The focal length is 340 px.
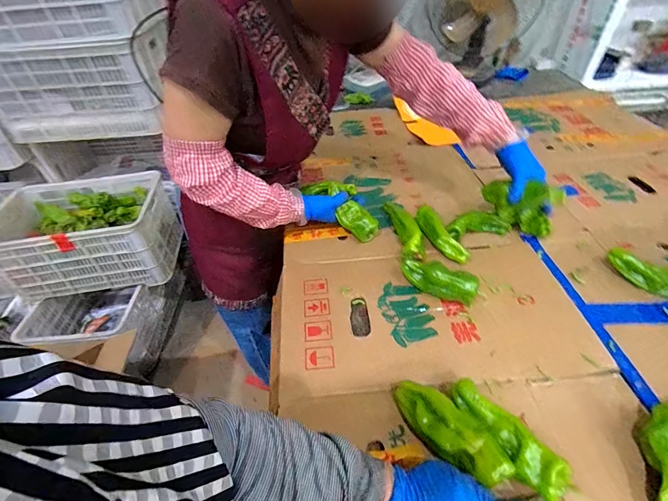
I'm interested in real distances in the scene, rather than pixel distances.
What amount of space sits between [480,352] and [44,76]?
1683 mm

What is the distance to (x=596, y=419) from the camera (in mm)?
470

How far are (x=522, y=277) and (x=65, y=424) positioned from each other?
28.22 inches

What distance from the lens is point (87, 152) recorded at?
5.750 ft

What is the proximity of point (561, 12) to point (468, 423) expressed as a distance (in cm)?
170.7

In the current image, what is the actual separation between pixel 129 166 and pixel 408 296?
211.5 cm

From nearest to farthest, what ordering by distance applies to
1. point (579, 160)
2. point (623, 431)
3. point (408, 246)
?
1. point (623, 431)
2. point (408, 246)
3. point (579, 160)

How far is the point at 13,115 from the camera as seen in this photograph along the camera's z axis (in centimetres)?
133.9

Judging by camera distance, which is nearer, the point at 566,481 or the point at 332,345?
the point at 566,481

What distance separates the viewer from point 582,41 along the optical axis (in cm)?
134.2

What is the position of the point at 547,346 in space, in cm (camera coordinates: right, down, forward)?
(34.9, 15.7, 55.6)

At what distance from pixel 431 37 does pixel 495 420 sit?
1.45 meters

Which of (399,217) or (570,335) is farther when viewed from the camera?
(399,217)

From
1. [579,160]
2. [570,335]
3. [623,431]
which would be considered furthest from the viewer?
[579,160]

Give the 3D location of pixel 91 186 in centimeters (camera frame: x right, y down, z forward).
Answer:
(-116.3, -30.7, 163.1)

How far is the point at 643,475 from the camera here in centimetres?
41.9

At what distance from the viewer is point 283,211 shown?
0.71 meters

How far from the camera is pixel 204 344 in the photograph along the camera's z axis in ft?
5.48

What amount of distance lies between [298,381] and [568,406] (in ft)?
1.30

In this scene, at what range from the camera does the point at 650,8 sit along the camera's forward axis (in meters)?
1.34

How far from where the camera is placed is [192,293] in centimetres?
188.4

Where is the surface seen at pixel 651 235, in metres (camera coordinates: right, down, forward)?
(0.676, -0.033, 0.722)

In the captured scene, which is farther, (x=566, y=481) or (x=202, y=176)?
(x=202, y=176)
